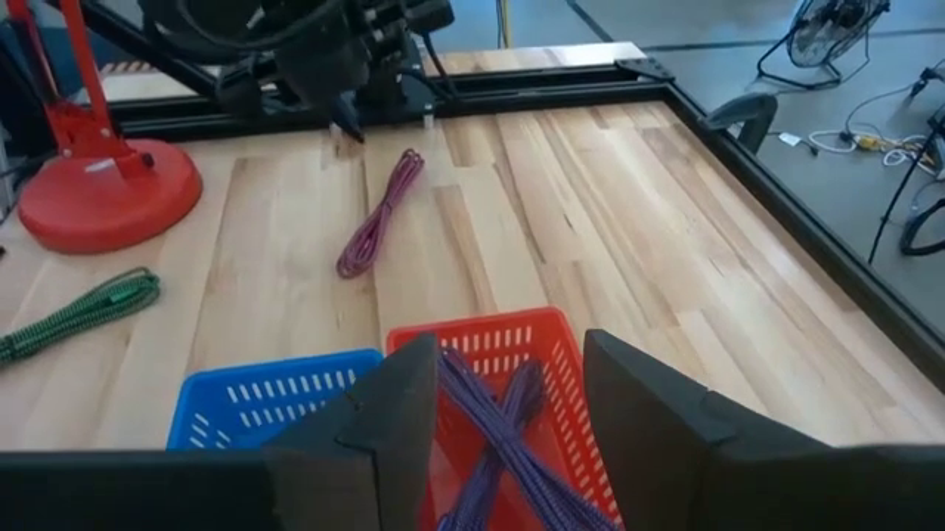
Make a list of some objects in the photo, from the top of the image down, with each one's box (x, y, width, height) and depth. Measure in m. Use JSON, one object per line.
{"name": "black fan", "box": [757, 0, 133, 90], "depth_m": 2.426}
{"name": "red lamp", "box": [7, 0, 195, 254], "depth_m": 0.433}
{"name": "green rope bundle", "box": [0, 267, 159, 97], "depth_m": 0.370}
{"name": "red plastic basket", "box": [387, 307, 235, 224], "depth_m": 0.303}
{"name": "purple rope bundle", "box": [439, 348, 178, 183], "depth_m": 0.228}
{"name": "blue plastic basket", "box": [167, 350, 215, 100], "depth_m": 0.289}

